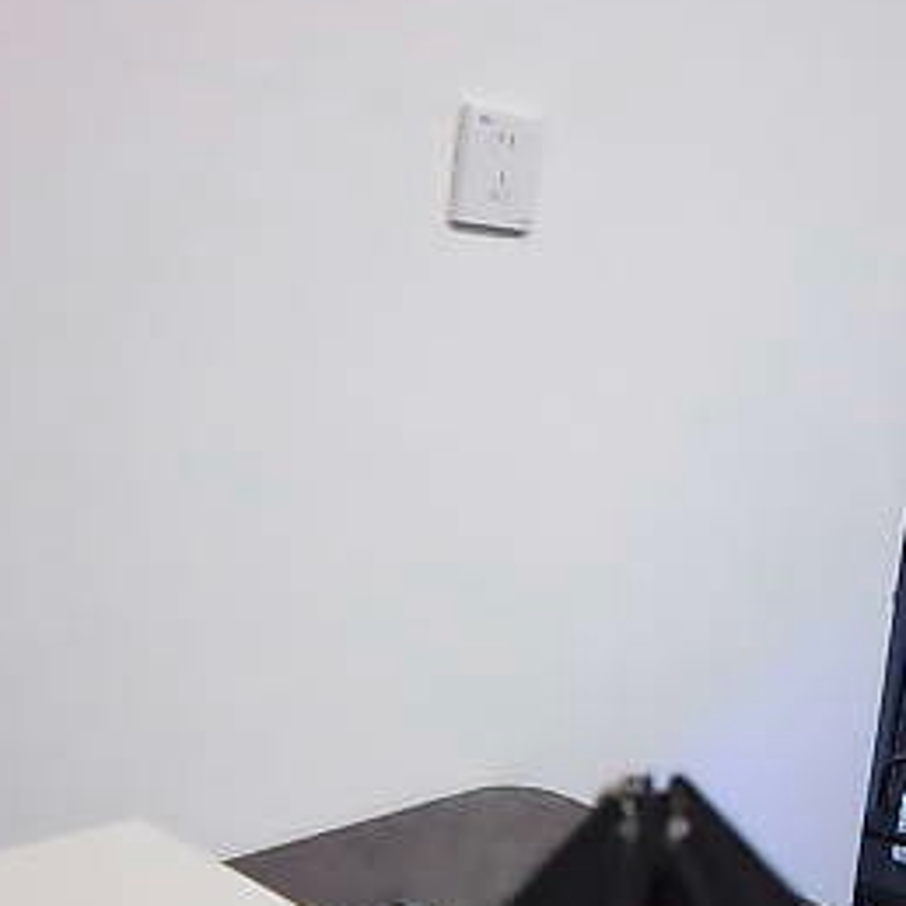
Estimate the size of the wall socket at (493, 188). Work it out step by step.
Actual span ~ 9.2 cm
Endpoints: (488, 231), (503, 110)
Span in pixels = sqrt((503 - 488)**2 + (231 - 110)**2) = 122 px
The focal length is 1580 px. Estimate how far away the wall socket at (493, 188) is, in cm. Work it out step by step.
Distance from the camera = focal length * actual span / span in pixels = 1580 * 9.2 / 122 = 119.1 cm
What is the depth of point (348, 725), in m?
1.221
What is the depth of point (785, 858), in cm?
186.2
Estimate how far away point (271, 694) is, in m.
1.149
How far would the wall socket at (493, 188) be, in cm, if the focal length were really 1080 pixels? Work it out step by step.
Distance from the camera = focal length * actual span / span in pixels = 1080 * 9.2 / 122 = 81.4 cm
